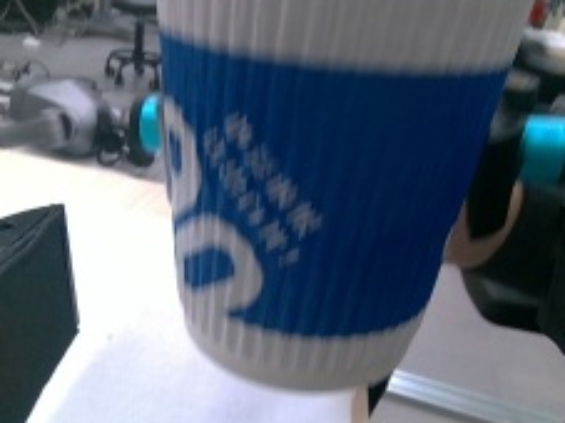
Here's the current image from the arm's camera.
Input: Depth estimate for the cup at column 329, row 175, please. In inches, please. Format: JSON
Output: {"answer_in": 3.5}
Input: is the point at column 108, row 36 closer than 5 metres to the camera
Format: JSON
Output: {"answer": true}
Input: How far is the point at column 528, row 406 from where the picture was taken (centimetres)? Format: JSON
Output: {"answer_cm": 135.7}
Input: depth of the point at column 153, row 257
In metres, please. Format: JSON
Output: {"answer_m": 0.469}
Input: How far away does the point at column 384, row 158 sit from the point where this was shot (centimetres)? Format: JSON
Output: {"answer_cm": 8.7}
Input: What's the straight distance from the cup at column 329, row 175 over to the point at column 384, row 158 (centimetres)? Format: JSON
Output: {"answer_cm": 0.9}
